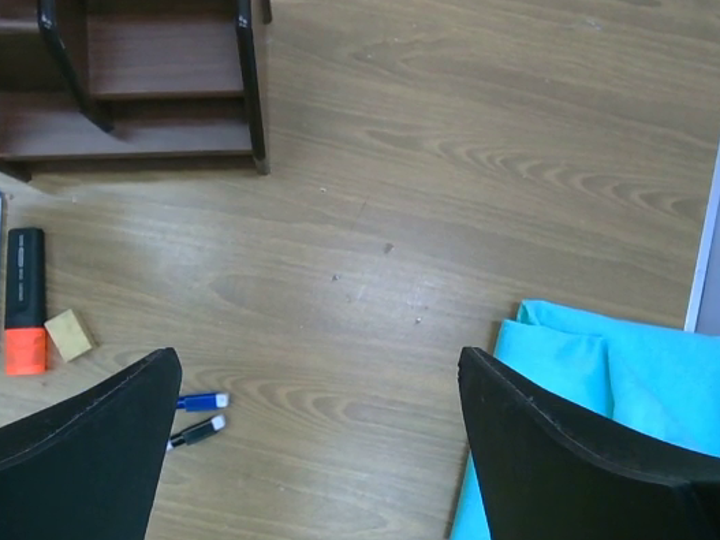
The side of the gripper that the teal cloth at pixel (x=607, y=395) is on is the right.
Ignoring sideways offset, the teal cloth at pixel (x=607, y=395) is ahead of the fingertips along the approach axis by 10.8 centimeters.
